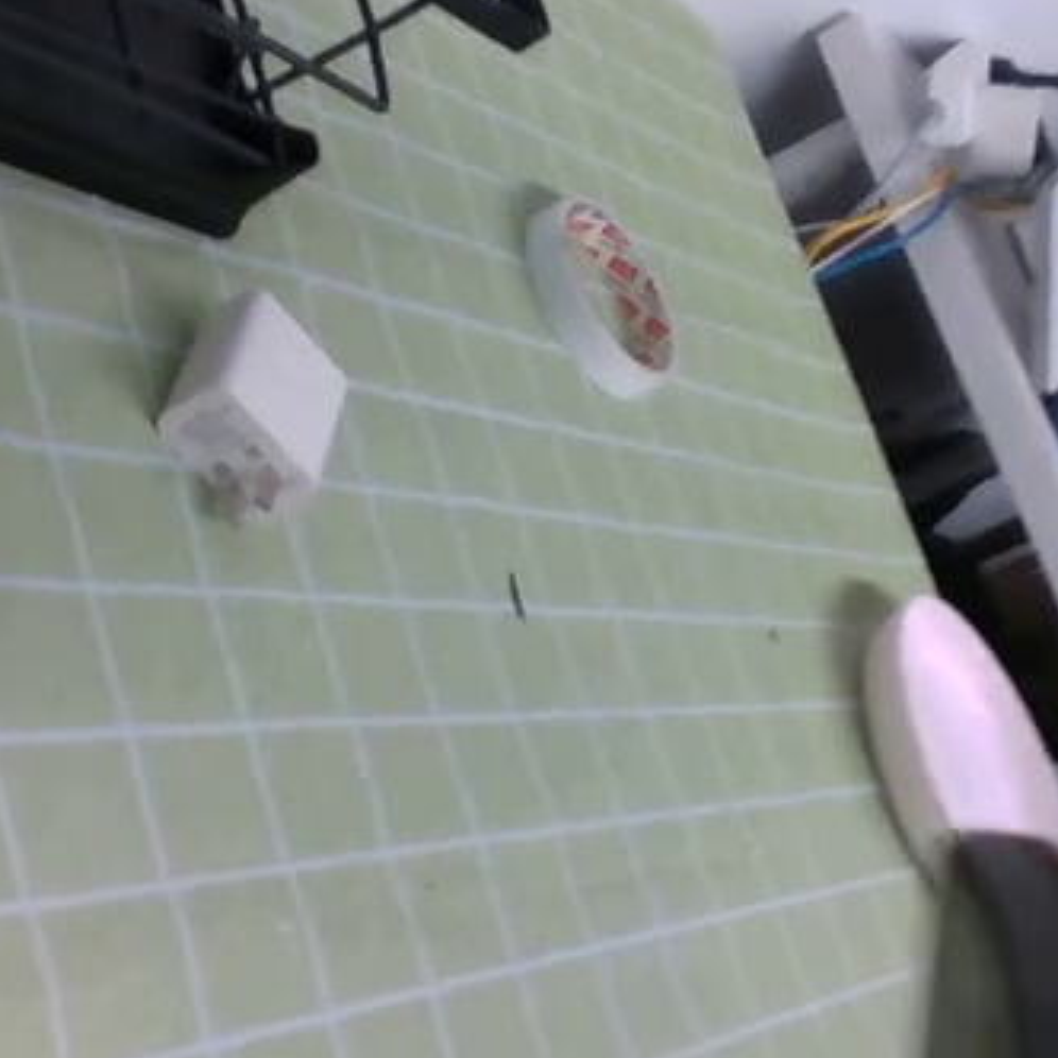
What's the white charger at column 253, row 406's width? 53 mm
Tell me how far into the scene the white charger at column 253, row 406 sits, measured from the camera. 552 mm
